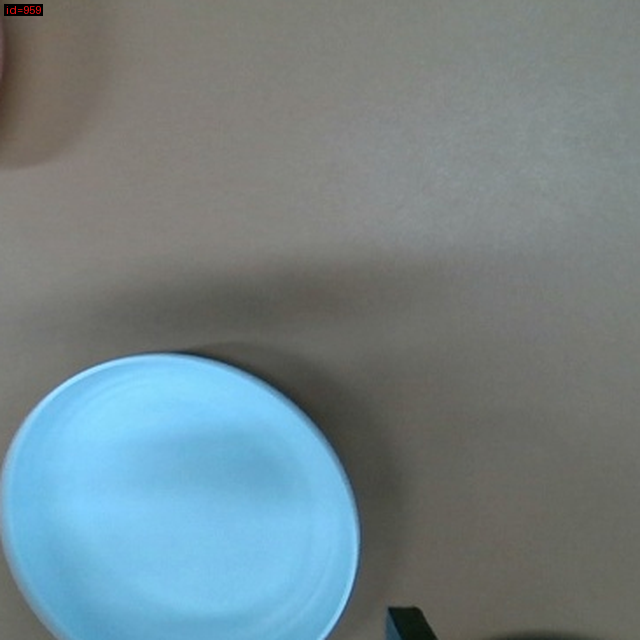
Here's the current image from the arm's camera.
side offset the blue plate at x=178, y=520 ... 0.7 inches left
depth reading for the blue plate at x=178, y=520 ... 15.2 inches
